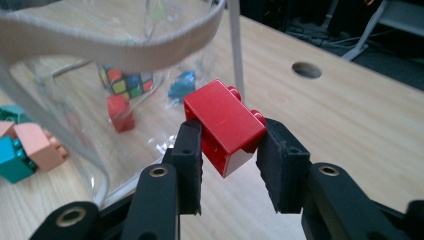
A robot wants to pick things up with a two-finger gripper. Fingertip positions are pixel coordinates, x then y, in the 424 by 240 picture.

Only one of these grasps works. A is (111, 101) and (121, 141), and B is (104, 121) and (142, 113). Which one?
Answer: B

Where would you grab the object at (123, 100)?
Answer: [[103, 121], [143, 114]]

